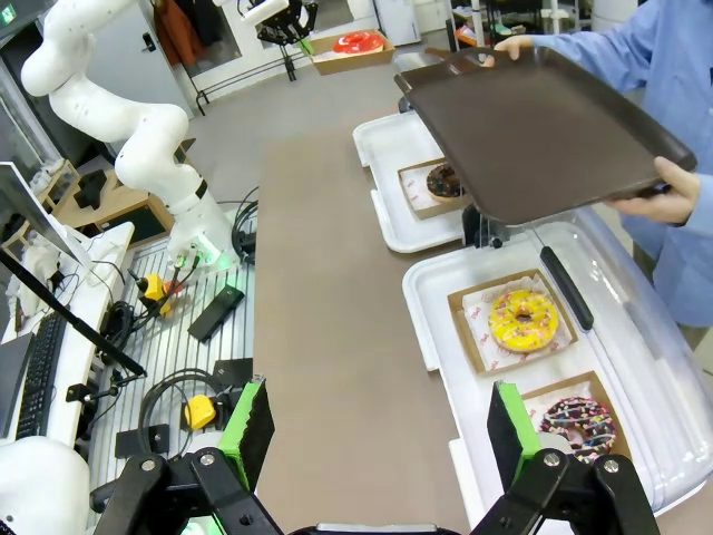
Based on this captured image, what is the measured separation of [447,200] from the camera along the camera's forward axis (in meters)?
0.696

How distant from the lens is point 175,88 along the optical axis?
3.498 meters

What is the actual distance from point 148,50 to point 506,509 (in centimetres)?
431.8

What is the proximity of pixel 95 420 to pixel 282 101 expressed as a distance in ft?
10.661

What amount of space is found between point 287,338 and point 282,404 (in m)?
0.112

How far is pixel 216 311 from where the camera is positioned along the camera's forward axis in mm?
888

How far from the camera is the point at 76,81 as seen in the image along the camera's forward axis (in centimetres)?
63.0

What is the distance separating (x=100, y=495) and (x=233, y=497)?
2.720 ft

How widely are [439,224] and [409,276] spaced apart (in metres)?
0.127

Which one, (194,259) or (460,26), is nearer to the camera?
(194,259)

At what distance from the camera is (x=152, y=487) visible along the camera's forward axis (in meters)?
0.082

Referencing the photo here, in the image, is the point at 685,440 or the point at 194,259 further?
the point at 194,259

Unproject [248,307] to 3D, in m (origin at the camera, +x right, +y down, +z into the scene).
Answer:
(-0.247, 0.066, 0.895)

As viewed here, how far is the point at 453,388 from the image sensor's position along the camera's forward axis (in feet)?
1.633

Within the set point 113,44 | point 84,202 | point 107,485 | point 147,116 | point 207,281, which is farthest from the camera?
point 113,44

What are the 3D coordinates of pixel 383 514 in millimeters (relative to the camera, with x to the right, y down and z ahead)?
(31, 282, 426)

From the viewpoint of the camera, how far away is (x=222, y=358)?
0.818m

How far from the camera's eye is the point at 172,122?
79.8 centimetres

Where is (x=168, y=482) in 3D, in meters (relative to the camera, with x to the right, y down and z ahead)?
(-0.050, 0.054, 0.089)

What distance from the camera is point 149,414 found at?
750 mm

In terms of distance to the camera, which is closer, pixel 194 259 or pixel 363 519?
pixel 363 519

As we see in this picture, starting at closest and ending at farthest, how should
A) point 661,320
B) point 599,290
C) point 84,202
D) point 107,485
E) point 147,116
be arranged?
point 661,320
point 599,290
point 107,485
point 147,116
point 84,202

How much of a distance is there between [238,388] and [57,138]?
4.606 meters
